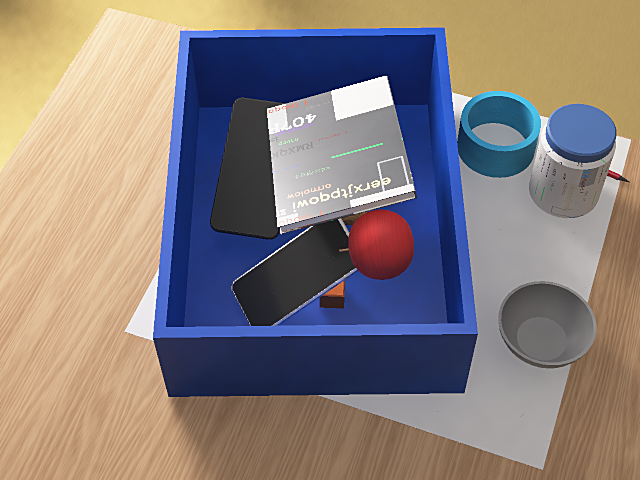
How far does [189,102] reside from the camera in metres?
1.212

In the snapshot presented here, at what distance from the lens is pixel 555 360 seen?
110.9 centimetres

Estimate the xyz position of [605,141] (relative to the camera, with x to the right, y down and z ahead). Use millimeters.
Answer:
(300, -104, 1137)

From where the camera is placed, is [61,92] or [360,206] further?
[61,92]

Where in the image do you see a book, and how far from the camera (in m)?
(337, 155), 1.108 m

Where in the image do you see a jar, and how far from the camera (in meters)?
[572,160], 1.138 meters

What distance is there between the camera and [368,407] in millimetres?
1087

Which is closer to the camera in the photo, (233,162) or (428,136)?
(233,162)

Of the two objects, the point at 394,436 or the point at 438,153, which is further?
the point at 438,153

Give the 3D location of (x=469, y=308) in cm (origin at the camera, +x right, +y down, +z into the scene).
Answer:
(14.0, 6.4, 101.3)

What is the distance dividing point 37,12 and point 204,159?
166.4cm

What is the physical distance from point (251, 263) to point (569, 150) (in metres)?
0.361

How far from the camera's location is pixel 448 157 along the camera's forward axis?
44.00 inches

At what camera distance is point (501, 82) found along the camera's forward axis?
2.602 metres

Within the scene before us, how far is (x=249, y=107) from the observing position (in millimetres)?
1213

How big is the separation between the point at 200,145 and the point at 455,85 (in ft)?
4.660

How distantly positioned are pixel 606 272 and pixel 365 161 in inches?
11.95

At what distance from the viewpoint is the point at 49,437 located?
1.071m

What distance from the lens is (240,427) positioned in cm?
107.6
